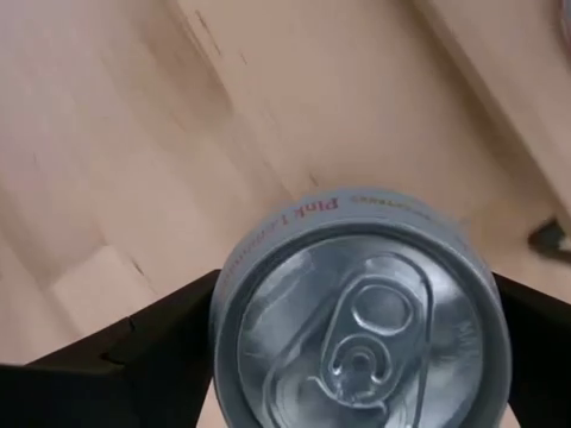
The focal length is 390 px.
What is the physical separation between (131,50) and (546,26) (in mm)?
181

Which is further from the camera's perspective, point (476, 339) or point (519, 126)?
point (519, 126)

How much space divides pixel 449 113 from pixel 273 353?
0.484 ft

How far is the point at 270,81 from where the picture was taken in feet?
0.615

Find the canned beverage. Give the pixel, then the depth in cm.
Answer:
(357, 320), 7.8 cm

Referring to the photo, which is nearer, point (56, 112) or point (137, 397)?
point (137, 397)

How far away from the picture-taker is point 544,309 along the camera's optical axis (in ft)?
0.238

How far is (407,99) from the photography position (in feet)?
0.589

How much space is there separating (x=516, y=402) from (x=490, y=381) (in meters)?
0.011

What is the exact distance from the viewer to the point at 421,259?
77 mm

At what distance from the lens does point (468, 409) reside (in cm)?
7.8

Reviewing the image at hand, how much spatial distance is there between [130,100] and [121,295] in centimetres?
9.9

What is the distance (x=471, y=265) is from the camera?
0.075 meters

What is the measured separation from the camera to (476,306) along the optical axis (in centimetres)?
7.7

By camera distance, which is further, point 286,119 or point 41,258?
point 41,258

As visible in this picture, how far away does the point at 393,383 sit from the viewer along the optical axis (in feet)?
0.258

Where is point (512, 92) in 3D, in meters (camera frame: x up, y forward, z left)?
(0.044, 0.132, -0.082)

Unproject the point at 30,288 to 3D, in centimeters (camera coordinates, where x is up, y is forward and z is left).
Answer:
(-3.9, 21.1, 13.3)
